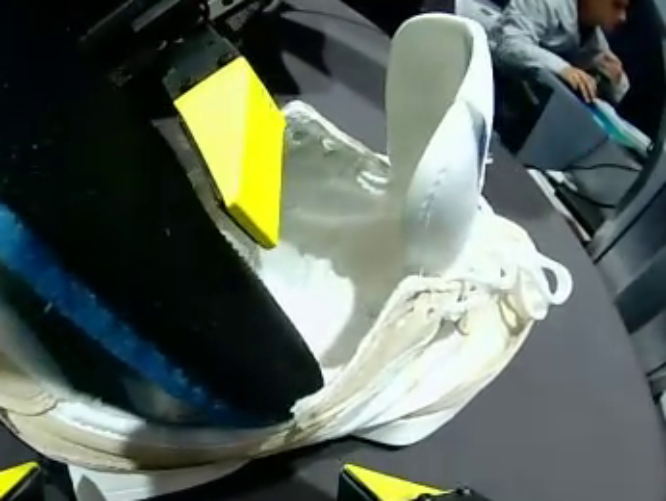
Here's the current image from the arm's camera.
Compute the depth difference, the point at (x=528, y=434) minus the point at (x=486, y=338). Use cm. Use a full sentence.
The range offset of the point at (x=528, y=434) beyond the point at (x=486, y=338) is 5.1 centimetres.
Find the distance between the point at (x=507, y=486) and the camera. Use cm. Use a full sentence.
Judging by eye, the point at (x=507, y=486) is 19.7 centimetres from the camera.
Depth reading at the point at (x=164, y=43) in cm? Use a full sentence.
In camera coordinates, the point at (x=164, y=43) has a depth of 11.2 centimetres.
From where this photo was taken, how far away is the point at (x=97, y=413) in cm? Use a full sentence.
From where the picture was taken, the point at (x=97, y=413) is about 8.4 centimetres away.
how far away is the point at (x=97, y=413) from the point at (x=307, y=482)
Use cm. Use a full sentence.
The point at (x=97, y=413) lies at a distance from the point at (x=307, y=482) of about 11.7 centimetres.
Tell me the distance from the camera to the point at (x=307, y=482). Use cm. Use a full sentence.
The distance from the camera to the point at (x=307, y=482) comes out to 16.7 centimetres.
I'd like to know the distance between the point at (x=528, y=434) and the point at (x=486, y=338). Use cm. Use a full sentence.
distance from the point at (x=528, y=434) to the point at (x=486, y=338) is roughly 10.8 centimetres
Estimate how far the point at (x=507, y=486) lies from the point at (x=164, y=43) in the physical scene. Use cm. Use a full sentence.
The distance of the point at (x=164, y=43) from the point at (x=507, y=486) is about 26.8 centimetres.
